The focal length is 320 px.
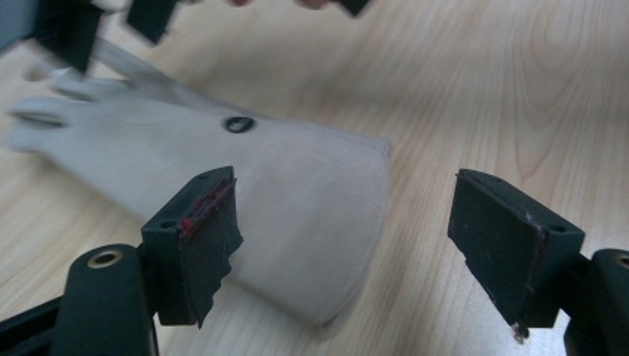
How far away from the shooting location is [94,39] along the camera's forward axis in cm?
13.5

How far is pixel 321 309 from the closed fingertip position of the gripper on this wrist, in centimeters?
4.9

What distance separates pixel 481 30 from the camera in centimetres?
21.2

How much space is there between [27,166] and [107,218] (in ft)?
0.32

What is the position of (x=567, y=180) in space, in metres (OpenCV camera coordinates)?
(0.113, 0.001, 0.143)

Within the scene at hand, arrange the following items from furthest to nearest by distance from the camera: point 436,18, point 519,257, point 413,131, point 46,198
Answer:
point 436,18 → point 46,198 → point 413,131 → point 519,257

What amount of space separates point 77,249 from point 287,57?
0.18 m

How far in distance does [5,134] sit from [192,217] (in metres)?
0.28

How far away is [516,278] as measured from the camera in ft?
0.24

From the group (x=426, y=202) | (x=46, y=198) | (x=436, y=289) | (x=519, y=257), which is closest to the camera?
(x=519, y=257)

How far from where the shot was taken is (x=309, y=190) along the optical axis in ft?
0.51

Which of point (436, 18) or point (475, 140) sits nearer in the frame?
point (475, 140)

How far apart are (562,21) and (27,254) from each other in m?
0.35

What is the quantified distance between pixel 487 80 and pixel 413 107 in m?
0.05

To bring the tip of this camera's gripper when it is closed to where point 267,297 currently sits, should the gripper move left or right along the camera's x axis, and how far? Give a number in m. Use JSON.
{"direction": "left", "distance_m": 0.028}

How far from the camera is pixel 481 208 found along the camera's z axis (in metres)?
0.08

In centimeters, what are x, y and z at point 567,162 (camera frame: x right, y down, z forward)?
(11.7, -0.7, 14.8)

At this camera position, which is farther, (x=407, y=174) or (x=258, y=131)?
(x=258, y=131)

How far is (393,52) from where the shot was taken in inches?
8.47

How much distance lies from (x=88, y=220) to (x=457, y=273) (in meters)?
0.20

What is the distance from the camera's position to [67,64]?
0.14m

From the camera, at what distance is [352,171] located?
6.29 inches

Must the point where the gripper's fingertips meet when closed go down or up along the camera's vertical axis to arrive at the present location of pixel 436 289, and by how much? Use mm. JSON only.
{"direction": "down", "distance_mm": 37}

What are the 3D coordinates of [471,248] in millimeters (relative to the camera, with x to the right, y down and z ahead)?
(44, 20, 90)

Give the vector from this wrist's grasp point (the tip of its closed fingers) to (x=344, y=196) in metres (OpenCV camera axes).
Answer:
(0.004, 0.001, 0.034)

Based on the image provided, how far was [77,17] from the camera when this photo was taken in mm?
130

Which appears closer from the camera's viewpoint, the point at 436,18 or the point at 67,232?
the point at 67,232
